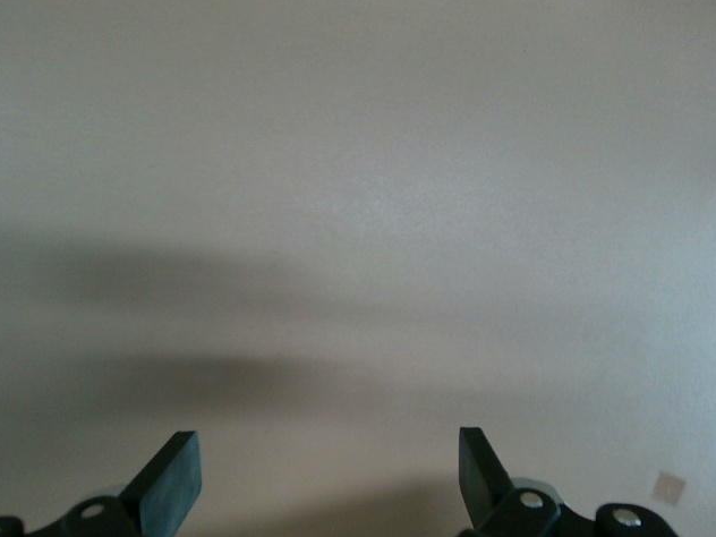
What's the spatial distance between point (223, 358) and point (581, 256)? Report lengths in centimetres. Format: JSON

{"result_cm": 25.8}

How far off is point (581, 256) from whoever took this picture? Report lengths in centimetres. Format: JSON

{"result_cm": 31.7}

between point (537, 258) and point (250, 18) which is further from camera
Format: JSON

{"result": "point (537, 258)"}

